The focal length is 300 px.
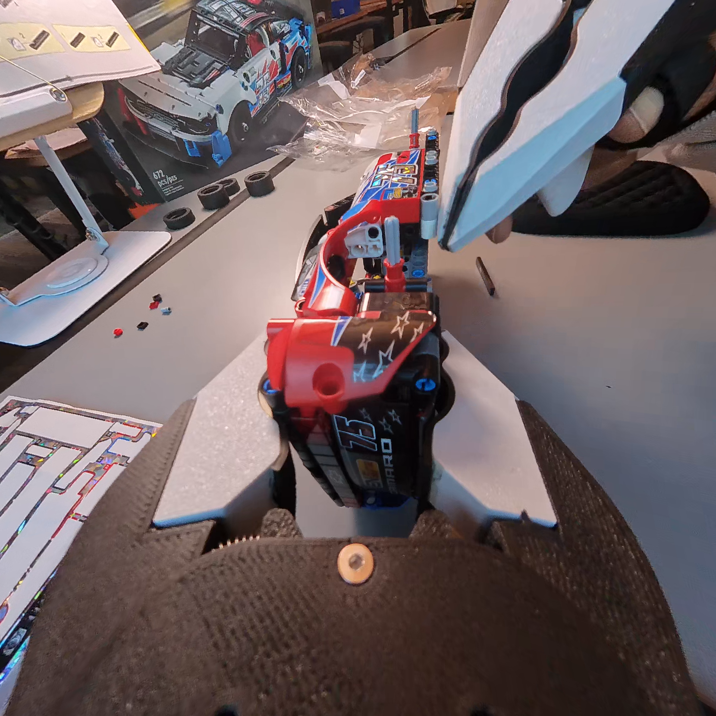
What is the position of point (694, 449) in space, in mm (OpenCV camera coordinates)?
(181, 49, 162)

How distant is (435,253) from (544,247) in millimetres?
102

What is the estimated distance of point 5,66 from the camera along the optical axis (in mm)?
285

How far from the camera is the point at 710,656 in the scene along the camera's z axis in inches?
4.58

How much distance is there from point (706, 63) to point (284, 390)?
16.8 centimetres

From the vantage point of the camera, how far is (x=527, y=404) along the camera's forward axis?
8.9cm

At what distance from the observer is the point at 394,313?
0.082 meters

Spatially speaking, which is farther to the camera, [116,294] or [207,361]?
[116,294]

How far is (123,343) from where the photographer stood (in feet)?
0.977

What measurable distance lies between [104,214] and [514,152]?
2463 mm

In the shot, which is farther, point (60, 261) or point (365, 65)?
point (365, 65)

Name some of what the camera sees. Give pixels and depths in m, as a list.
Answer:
- black pin (485, 276): 0.270 m
- car (360, 371): 0.075 m
- bench (581, 348): 0.213 m

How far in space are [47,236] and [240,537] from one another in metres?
2.143

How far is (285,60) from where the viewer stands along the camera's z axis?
530 millimetres

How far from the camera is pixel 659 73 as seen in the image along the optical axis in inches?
3.81

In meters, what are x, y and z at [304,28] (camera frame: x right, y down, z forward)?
(-0.093, -0.574, 0.524)

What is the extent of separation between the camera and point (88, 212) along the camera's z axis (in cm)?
40.5

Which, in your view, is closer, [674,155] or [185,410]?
[185,410]
